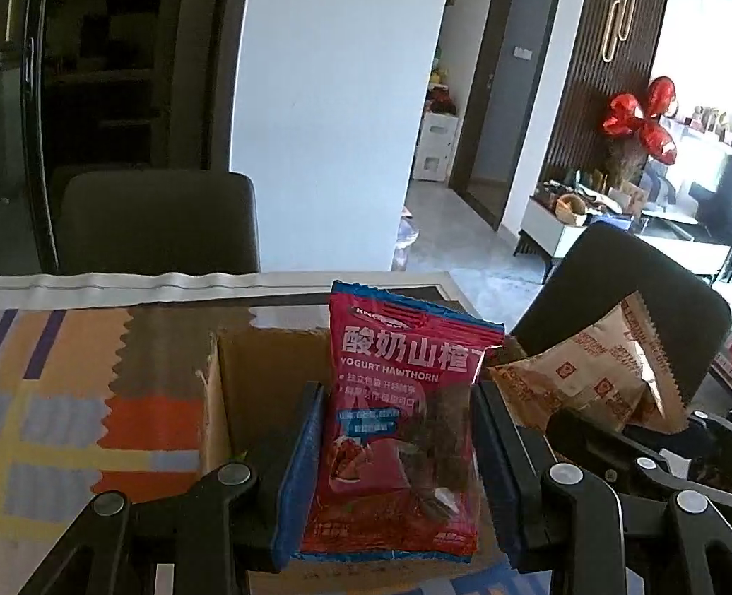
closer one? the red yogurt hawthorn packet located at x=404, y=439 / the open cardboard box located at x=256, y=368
the red yogurt hawthorn packet

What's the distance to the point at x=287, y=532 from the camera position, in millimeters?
71 millimeters

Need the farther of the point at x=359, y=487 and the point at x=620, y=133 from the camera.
the point at x=620, y=133

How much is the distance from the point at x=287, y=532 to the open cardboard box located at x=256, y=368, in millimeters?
253 millimeters

